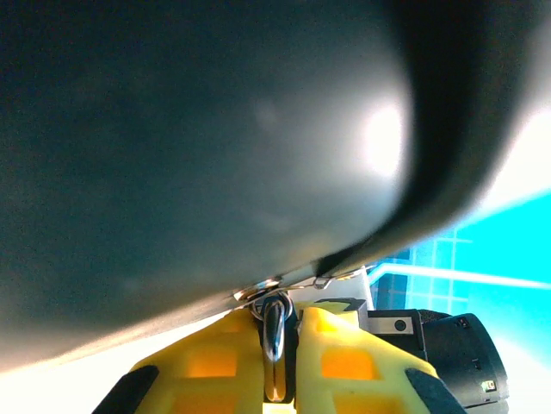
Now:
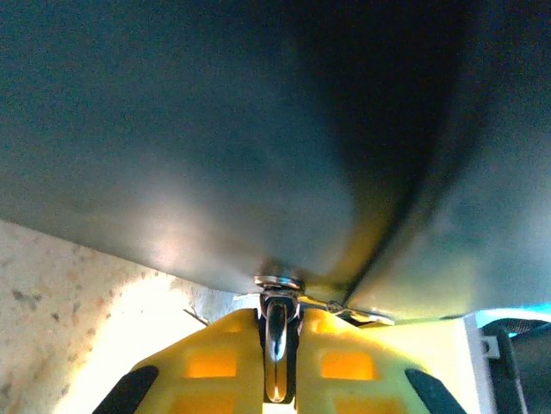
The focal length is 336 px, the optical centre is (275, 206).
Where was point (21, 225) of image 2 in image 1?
out of view
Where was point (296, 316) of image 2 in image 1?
on the gripper
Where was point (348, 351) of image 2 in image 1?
moved
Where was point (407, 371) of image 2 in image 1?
on the gripper
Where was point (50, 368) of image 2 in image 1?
out of view
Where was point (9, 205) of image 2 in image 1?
out of view
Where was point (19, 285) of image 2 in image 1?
out of view
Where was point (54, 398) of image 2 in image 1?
out of view
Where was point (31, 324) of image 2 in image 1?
out of view
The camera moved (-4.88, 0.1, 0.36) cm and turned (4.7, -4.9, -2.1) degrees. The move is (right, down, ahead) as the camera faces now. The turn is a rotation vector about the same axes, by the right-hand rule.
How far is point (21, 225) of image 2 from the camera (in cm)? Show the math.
Same point in image 1: out of view, so can't triangulate
Depth by eye ≈ 6.2 cm
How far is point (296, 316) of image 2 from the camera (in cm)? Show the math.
Same point in image 1: it moves with the camera, so can't triangulate
Depth by eye ≈ 8.2 cm
